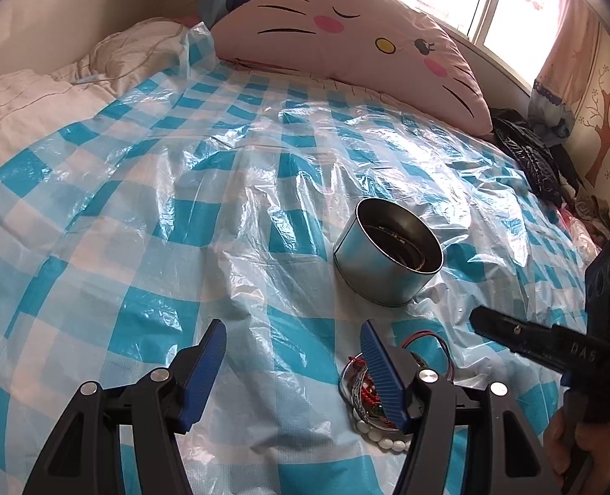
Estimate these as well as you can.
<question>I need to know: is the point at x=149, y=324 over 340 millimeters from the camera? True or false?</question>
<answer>False</answer>
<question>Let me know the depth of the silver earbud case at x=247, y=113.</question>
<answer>I can't tell, because I don't see any silver earbud case.</answer>
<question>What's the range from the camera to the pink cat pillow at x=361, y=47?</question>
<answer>649 millimeters</answer>
